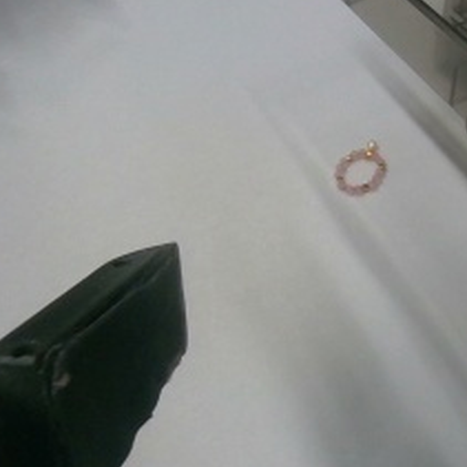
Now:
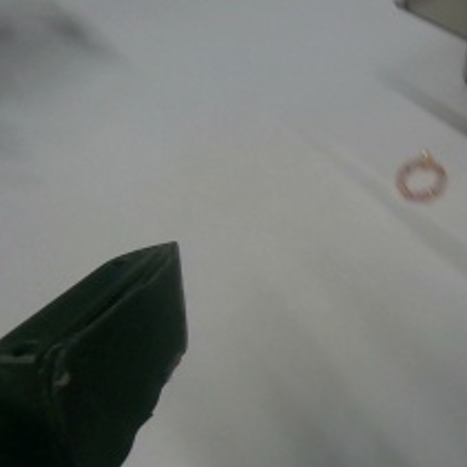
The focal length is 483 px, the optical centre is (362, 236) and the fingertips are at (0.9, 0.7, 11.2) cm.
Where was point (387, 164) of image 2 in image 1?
[330, 153]
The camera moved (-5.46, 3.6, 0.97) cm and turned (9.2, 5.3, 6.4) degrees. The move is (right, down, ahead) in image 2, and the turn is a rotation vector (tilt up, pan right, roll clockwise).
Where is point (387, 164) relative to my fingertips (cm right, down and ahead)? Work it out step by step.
Match in image 1: (330, 153)
Lens distortion: small
Corrected for the turn = (330, 153) rotated by (-9.2, -5.3, -6.4) degrees = (281, 237)
Shift in x = 281 - 387 = -106 px
Pixels from centre = 281 - 362 = -81 px
Depth = (focal length * move right - pixels from centre * move ahead) / shift = (483 * (-5.46) - (-81) * 0.97) / (-106) = (-2637.18 - (-78.57)) / (-106) = -2558.61 / (-106) = 24.1 cm
Right of the camera = (x - centre x) * depth / focal length = (387 - 362) * 24.1 / 483 = 1.2 cm
Down from the camera = (y - centre y) * depth / focal length = (164 - 236) * 24.1 / 483 = -3.6 cm
Offset = (right, down, depth) - fingertips = (1.2, -3.6, 24.1) - (0.9, 0.7, 11.2) = (0.3, -4.3, 12.9) cm
Would closing now pinch that exact spot? no
